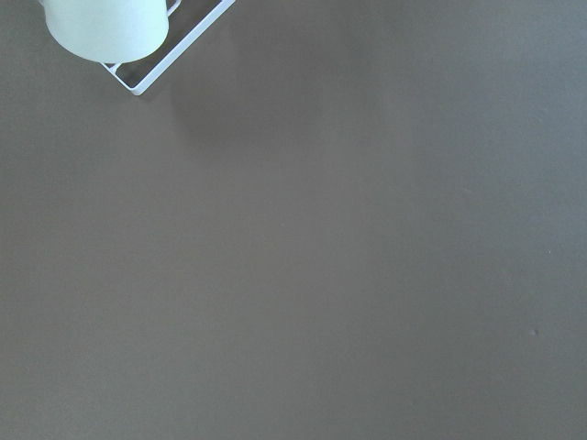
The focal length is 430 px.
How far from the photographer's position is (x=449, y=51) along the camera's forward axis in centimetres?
38.2

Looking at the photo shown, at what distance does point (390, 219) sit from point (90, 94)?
0.934 ft

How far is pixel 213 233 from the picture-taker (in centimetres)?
37.1

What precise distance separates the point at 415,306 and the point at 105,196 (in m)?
0.286

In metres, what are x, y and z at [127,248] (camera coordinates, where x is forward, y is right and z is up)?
(0.369, -0.144, -0.023)

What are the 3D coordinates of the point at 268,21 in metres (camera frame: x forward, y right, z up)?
(0.379, -0.023, 0.179)

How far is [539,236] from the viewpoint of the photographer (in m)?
0.378

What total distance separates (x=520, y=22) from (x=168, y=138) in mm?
333

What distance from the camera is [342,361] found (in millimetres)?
369

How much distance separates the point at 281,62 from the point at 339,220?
149 mm

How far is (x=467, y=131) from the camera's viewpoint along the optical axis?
1.247 feet

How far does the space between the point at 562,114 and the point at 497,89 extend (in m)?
0.063

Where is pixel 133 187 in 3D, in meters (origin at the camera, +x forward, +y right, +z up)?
(0.371, -0.139, 0.031)

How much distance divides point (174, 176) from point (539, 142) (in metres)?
0.326

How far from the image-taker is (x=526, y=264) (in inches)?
14.83

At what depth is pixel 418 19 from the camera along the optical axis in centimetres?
38.3

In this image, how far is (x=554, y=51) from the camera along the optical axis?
38.5cm

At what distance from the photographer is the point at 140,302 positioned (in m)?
0.367
